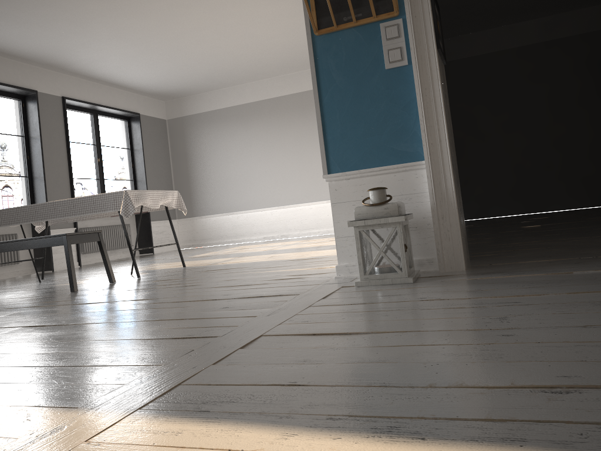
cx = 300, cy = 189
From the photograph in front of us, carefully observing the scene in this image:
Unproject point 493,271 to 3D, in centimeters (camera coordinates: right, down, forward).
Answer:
(95, 40, 255)

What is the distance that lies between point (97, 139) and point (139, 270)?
4.14m

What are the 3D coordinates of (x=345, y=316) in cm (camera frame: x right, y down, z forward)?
(16, 46, 187)

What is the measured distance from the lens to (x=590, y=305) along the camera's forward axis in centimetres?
162

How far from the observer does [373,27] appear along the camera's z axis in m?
2.90

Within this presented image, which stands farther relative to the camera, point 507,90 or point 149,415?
point 507,90

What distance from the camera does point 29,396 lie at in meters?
1.33

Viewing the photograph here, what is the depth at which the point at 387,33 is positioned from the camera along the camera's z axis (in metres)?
2.85

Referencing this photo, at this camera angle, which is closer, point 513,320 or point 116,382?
point 116,382

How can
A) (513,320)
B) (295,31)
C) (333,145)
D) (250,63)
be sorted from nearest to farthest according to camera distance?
(513,320) < (333,145) < (295,31) < (250,63)

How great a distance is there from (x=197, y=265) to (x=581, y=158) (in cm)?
601

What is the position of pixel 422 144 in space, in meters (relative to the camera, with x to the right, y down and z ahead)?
(0.65, -0.24, 2.74)

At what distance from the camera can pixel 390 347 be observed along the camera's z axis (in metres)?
1.40

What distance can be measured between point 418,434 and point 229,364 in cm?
67

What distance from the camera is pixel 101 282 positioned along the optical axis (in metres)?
4.57

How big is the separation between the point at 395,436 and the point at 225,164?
9349mm

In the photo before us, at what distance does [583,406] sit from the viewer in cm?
89

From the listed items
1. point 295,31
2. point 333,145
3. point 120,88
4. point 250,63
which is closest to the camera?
point 333,145

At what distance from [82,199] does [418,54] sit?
11.1ft

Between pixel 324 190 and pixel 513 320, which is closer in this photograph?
pixel 513 320

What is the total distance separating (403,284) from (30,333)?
1700mm

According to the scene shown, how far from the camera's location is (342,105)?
2.96 m

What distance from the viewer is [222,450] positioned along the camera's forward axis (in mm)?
880
